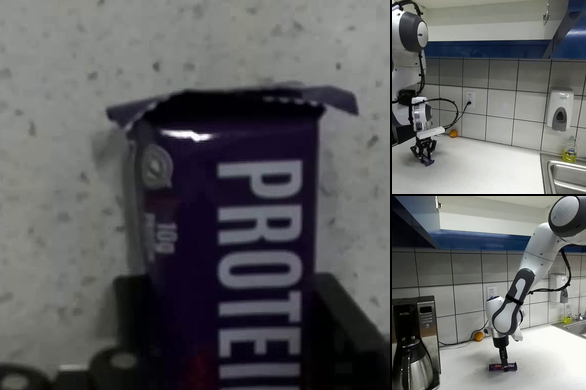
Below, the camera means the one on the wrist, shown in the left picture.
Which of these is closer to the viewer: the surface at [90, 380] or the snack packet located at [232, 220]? The nearer one is the surface at [90, 380].
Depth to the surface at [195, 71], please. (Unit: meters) Around 0.169 m.
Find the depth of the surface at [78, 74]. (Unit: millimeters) Depth: 165 mm.
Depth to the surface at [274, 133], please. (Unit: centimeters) Its depth is about 14.3 cm.
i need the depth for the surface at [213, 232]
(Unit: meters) It's roughly 0.147 m from the lens.
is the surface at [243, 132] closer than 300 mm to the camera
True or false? True.
